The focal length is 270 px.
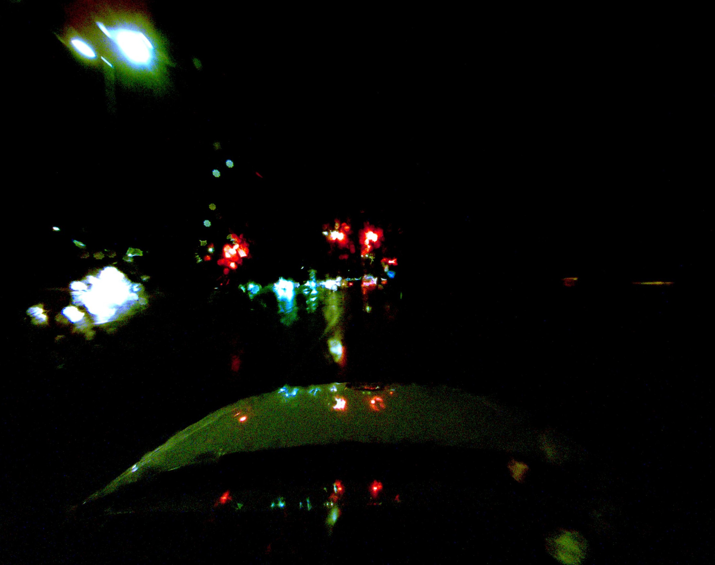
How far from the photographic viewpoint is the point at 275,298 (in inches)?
858

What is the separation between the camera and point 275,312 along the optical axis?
41.6 ft

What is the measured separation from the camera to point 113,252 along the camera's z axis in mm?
8785

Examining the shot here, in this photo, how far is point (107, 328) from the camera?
26.6 feet

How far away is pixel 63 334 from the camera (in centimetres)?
711

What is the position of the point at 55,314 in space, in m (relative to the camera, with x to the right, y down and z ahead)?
(-14.50, 1.58, 12.64)

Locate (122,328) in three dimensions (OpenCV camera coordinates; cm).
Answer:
(-734, 143, 819)

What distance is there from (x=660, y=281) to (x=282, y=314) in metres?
11.4

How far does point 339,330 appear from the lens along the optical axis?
26.7 feet

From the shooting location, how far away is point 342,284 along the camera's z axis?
40369 mm

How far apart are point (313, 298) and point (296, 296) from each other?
244 cm

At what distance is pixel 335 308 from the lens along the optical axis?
572 inches

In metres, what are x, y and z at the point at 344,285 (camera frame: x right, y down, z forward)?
(-2.70, 0.61, 40.28)

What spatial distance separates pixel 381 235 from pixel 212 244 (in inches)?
1248

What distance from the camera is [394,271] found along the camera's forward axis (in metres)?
28.7
